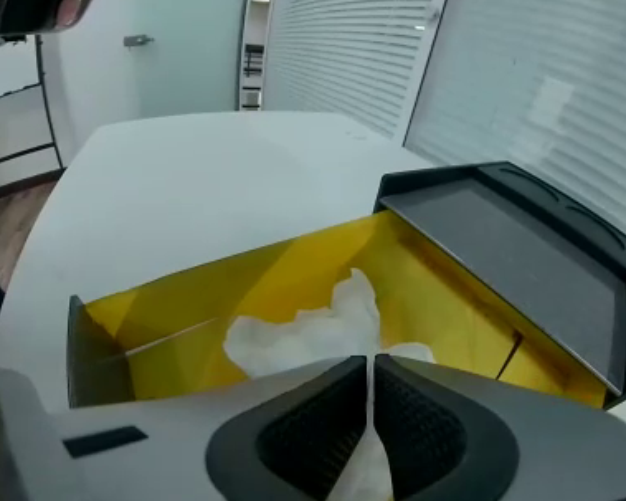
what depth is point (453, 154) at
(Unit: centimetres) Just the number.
38.1
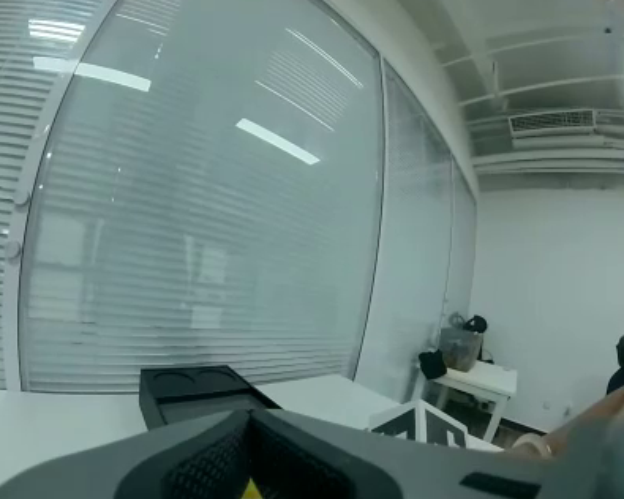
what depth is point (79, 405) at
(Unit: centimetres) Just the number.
22.8
